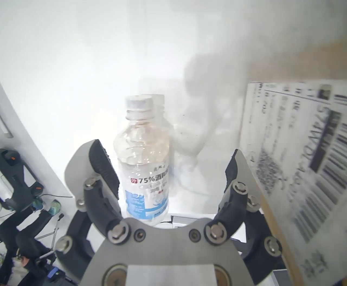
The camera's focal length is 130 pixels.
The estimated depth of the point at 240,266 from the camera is 50 millimeters.
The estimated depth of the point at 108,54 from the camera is 145 millimeters.
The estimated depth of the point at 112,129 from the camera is 191 millimeters.
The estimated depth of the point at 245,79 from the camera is 133 millimeters.
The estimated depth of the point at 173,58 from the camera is 136 millimeters.
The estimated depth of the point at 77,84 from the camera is 168 millimeters.
